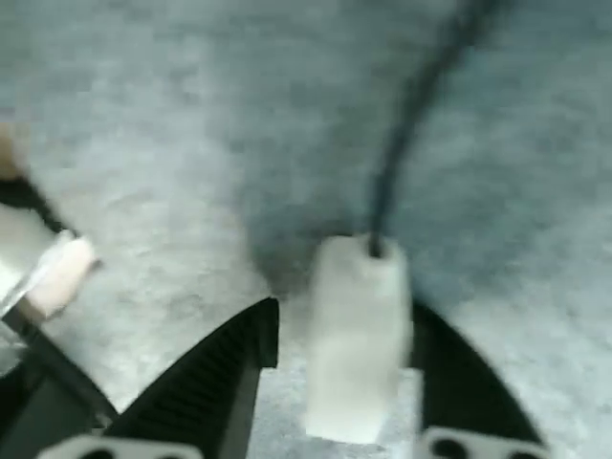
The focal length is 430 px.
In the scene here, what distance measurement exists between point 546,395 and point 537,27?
0.110 metres

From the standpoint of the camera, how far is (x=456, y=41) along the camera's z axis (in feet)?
0.228

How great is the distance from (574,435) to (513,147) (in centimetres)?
11.8

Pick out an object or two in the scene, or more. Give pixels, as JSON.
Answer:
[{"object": "blocky white plug", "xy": [356, 363]}]

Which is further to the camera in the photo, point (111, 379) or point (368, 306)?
point (111, 379)

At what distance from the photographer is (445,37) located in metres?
0.069

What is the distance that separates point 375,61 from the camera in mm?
72

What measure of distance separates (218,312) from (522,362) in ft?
0.285

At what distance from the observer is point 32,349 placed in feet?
0.486

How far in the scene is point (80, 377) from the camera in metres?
0.160

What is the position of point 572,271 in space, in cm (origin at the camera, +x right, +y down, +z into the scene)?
(5.7, 0.9, 9.7)

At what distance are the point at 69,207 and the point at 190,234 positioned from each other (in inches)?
1.12

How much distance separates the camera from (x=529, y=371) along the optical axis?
0.124 m

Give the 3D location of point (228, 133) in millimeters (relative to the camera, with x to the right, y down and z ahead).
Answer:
(-17, -19, 83)

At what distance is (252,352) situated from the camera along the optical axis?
104 millimetres

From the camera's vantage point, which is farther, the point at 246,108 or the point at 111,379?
the point at 111,379

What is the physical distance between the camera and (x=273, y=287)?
0.366 feet
